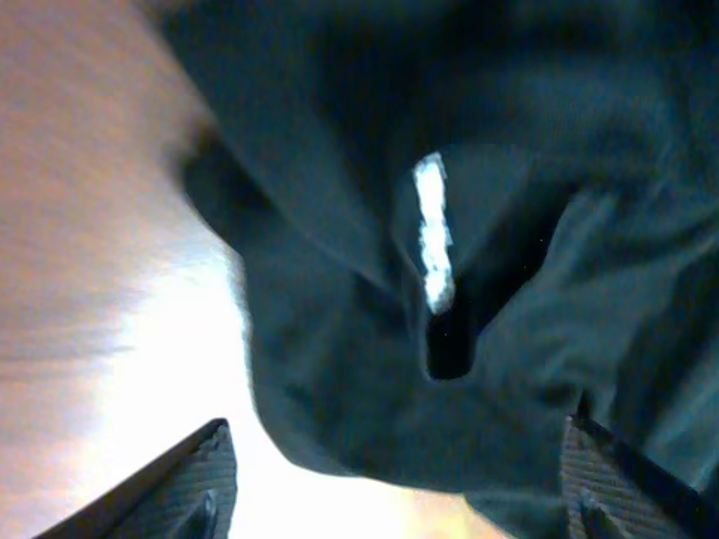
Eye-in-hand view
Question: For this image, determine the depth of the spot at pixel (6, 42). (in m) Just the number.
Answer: 0.173

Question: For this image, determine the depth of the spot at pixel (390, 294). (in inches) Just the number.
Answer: 6.9

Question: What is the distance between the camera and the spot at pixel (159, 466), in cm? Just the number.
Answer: 7.6

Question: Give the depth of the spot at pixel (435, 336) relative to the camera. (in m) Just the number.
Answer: 0.184

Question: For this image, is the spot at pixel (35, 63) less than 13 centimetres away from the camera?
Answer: No

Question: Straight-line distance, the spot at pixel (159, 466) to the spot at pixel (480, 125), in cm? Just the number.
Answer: 11.3

